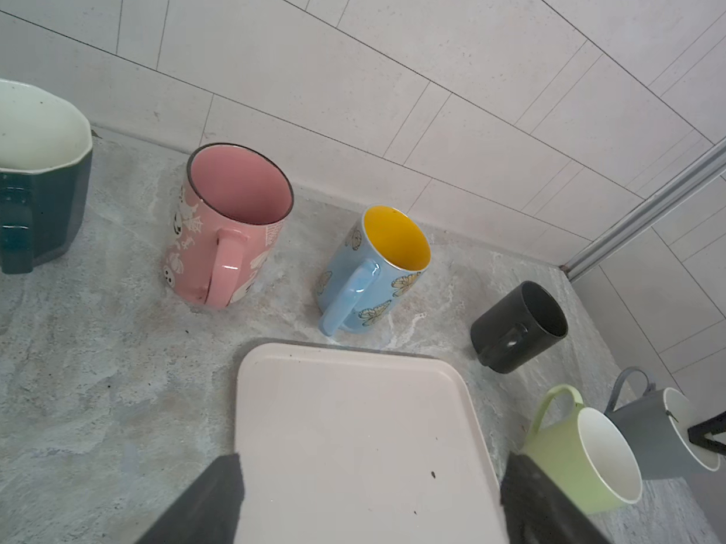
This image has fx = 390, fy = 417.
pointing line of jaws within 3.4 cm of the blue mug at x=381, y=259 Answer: no
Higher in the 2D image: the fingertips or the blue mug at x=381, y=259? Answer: the blue mug at x=381, y=259
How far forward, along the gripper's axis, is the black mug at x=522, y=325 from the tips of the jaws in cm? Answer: about 33 cm
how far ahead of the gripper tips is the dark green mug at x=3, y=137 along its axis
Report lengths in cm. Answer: about 23 cm
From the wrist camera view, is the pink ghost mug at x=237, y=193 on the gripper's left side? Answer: yes
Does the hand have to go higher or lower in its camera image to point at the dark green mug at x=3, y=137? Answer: up
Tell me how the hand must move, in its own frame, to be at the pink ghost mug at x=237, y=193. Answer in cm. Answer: left: 12 cm, down: 3 cm, forward: 29 cm
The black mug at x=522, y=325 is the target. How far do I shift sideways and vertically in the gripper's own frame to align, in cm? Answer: right: 19 cm, down: 21 cm
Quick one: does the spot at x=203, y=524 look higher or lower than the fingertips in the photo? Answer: lower
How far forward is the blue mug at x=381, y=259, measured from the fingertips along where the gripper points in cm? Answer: about 26 cm
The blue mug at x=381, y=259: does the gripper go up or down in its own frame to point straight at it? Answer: down
